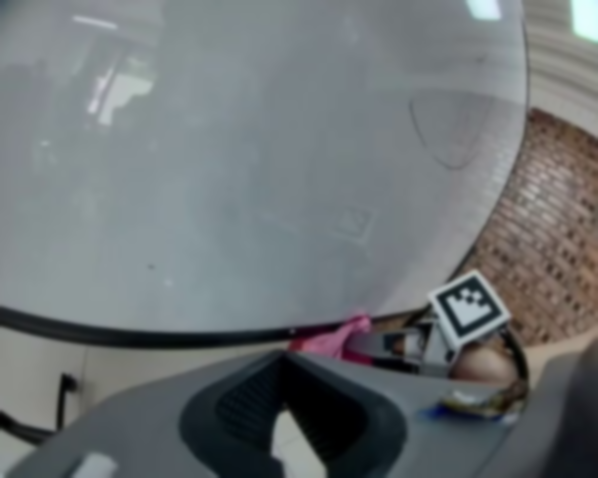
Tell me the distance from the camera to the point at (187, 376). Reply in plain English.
Measured from the camera, the point at (187, 376) is 5.8cm away.
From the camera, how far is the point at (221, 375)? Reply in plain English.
From the lens, the point at (221, 375) is about 6.3cm away.
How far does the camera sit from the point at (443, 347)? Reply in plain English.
The camera depth at the point at (443, 347) is 11.9cm.
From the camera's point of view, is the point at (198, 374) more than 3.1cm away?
Yes.
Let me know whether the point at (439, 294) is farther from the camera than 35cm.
No.
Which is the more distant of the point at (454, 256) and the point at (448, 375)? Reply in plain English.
Comparing how far the point at (454, 256) and the point at (448, 375) are from the camera, the farther is the point at (454, 256).
